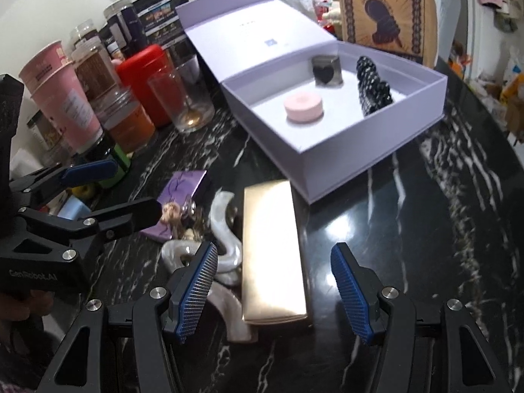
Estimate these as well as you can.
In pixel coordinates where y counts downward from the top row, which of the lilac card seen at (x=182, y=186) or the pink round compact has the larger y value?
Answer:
the lilac card
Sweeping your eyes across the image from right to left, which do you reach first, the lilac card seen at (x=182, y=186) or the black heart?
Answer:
the black heart
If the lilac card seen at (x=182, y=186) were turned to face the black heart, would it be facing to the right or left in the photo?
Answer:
right
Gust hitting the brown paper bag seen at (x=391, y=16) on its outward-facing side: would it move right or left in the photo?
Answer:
left
